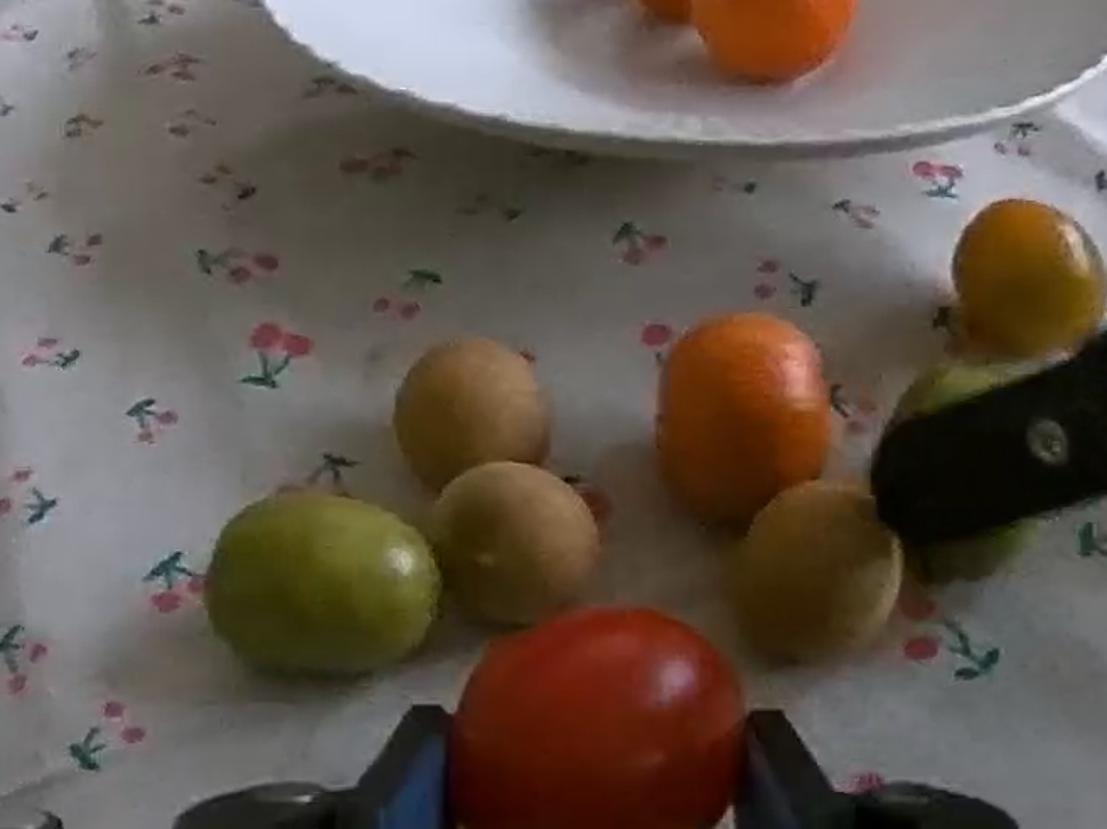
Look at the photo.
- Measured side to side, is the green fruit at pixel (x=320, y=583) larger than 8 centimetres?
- no
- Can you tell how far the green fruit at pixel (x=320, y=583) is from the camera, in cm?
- 17.4 centimetres
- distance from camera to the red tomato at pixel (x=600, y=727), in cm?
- 13.5 centimetres
